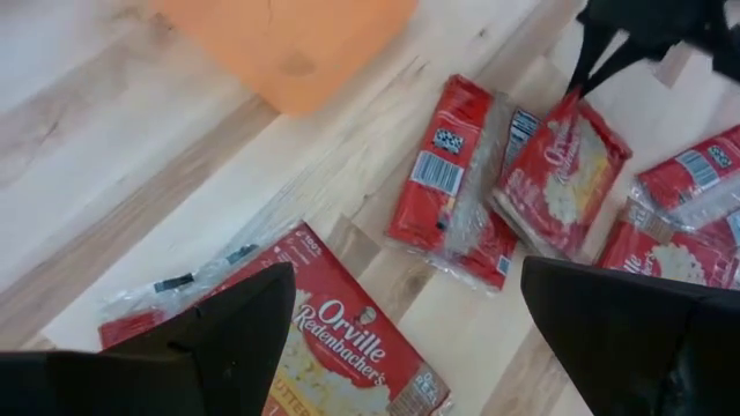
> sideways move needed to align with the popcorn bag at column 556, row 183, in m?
My estimate is 0.15 metres right.
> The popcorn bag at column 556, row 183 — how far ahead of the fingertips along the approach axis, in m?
0.22 metres from the fingertips.
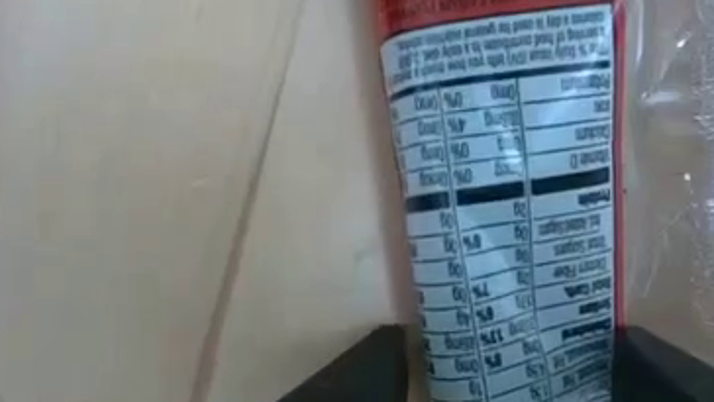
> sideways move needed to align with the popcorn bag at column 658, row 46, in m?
My estimate is 0.02 metres right.
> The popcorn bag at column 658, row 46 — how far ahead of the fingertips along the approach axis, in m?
0.01 metres from the fingertips.
